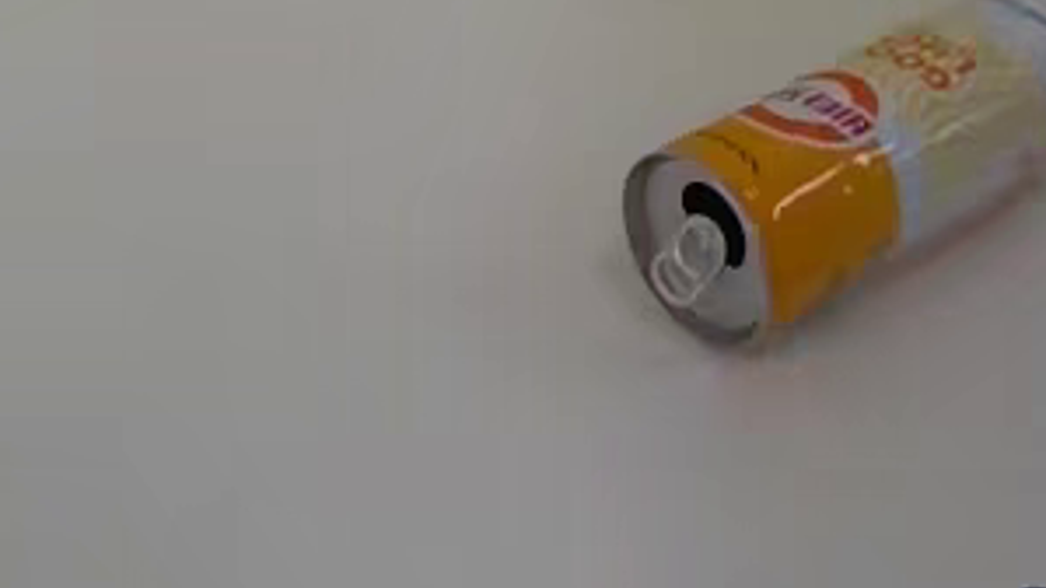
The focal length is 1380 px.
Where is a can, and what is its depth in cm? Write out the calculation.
Pixel: (858, 166)
Edge pixels: (816, 70), (912, 257)
Apparent size = √((912 - 816)² + (257 - 70)²) = 210 px
True size ≈ 5.3 cm
Distance from the camera = focal length · true size / apparent size = 1380 · 5.3 / 210 = 34.8 cm
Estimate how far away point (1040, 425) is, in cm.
31.7
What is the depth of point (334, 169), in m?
0.41
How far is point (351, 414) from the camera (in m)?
0.33
